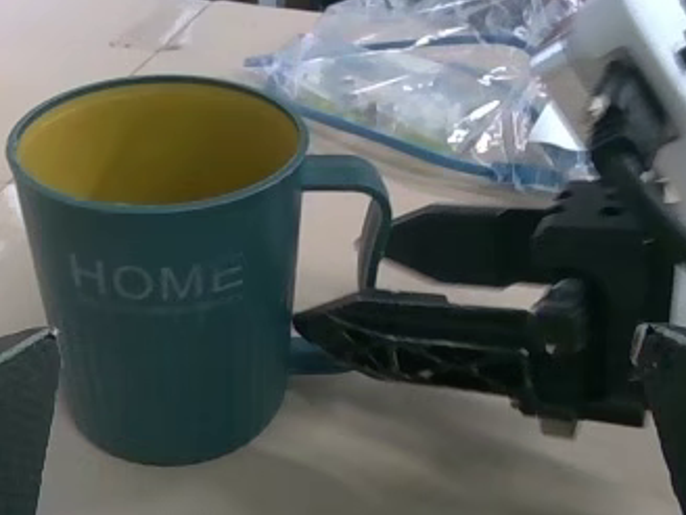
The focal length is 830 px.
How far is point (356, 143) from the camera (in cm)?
42.1
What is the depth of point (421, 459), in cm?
24.4
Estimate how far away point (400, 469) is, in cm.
24.1
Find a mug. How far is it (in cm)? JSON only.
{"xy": [195, 281], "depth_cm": 20.6}
